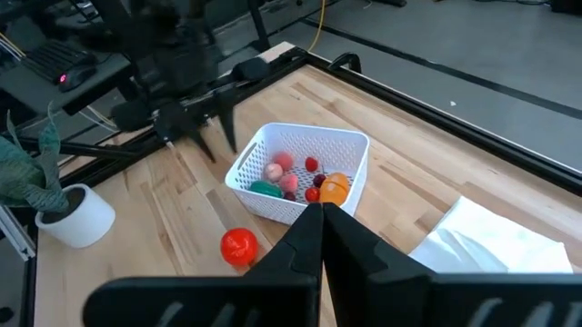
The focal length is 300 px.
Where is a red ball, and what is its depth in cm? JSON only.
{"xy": [239, 244], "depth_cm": 42.0}
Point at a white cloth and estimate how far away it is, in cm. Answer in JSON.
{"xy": [476, 243], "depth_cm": 34.4}
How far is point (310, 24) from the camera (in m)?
3.339
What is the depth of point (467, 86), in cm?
198.8
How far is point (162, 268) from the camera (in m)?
0.467
